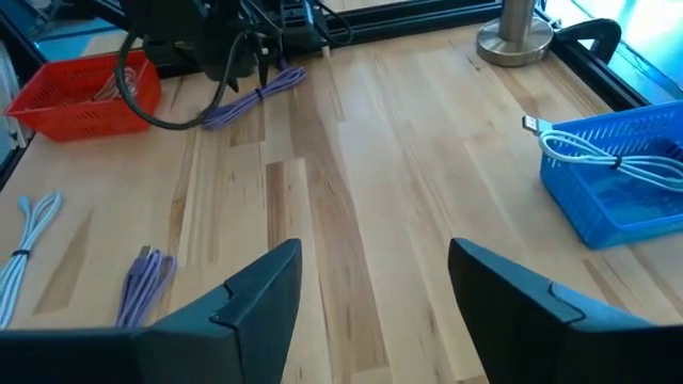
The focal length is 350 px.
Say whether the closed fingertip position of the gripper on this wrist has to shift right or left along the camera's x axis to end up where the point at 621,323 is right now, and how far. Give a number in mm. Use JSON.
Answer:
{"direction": "right", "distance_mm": 35}

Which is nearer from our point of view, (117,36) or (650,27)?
(117,36)

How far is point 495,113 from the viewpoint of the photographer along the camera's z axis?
0.42 m

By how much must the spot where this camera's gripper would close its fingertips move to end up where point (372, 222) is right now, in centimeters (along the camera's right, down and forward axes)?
(1.4, 1.1, 22.8)

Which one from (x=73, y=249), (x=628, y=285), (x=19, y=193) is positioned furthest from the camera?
(x=19, y=193)

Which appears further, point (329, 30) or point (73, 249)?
point (329, 30)

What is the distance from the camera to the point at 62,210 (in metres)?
0.38

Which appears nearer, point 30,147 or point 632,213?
point 632,213

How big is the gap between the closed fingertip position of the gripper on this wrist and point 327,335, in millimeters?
194

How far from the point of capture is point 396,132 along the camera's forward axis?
1.346 ft

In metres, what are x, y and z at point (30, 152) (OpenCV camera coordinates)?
(-0.417, -0.053, 0.447)

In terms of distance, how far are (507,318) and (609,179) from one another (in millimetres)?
346

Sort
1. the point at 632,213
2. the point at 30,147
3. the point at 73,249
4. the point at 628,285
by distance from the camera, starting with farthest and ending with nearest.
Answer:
the point at 30,147 → the point at 73,249 → the point at 632,213 → the point at 628,285

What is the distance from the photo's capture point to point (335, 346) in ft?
0.89

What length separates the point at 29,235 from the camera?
0.36m

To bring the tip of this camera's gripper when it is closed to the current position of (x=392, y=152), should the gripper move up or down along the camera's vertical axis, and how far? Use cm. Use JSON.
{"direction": "up", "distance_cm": 6.4}

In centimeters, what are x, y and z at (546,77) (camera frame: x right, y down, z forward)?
(26.0, -15.1, 44.8)

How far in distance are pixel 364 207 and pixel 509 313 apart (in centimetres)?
27.6

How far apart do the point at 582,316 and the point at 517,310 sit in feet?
0.04

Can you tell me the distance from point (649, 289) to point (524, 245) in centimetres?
9.6

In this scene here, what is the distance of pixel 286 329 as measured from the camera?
0.284 feet

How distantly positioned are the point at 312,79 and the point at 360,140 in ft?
0.48

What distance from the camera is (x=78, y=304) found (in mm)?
309

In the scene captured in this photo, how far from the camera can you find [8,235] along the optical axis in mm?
365

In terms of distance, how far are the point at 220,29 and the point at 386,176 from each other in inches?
8.48

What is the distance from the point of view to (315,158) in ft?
1.30

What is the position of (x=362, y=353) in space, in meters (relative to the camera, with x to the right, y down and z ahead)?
(0.011, 0.124, 0.266)
